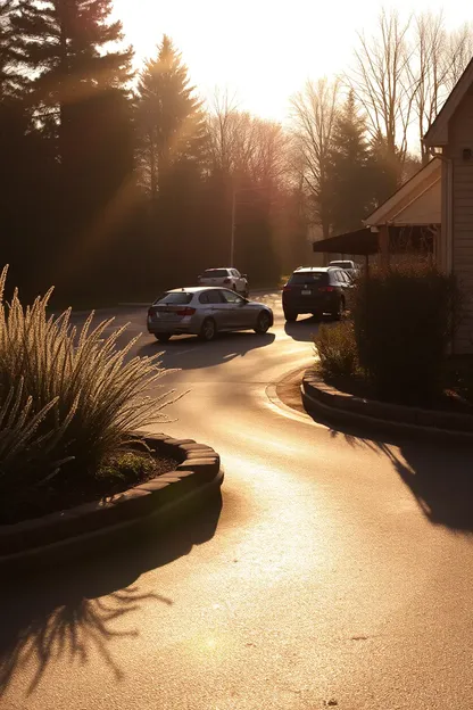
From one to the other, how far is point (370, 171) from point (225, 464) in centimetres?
6540

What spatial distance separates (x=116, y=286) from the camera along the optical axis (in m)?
50.6

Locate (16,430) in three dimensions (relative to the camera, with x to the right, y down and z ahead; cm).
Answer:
(-146, 50, 648)

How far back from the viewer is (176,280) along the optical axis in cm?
5722

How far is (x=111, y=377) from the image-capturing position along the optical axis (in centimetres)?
772

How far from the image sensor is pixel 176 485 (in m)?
7.14

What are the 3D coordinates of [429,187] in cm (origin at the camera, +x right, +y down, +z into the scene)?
(481, -418, 2430)

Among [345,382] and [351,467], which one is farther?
[345,382]

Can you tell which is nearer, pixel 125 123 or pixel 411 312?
pixel 411 312

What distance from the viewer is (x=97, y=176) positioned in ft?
156

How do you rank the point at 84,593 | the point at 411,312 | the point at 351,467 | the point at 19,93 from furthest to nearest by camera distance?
1. the point at 19,93
2. the point at 411,312
3. the point at 351,467
4. the point at 84,593

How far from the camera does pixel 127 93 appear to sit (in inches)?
1971

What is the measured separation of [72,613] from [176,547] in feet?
4.35

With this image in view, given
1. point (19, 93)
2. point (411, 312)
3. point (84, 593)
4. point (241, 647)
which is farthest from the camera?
point (19, 93)

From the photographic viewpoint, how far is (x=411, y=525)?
6898mm

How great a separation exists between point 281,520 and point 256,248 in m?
62.1

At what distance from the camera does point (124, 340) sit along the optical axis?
2542 centimetres

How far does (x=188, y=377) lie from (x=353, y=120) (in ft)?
200

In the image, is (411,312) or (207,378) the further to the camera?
(207,378)

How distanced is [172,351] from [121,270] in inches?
1178

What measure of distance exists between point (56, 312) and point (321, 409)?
96.4 feet

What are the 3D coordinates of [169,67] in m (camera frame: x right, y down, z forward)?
(-4.99, -21.52, 73.00)

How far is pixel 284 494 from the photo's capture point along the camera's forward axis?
7.95m
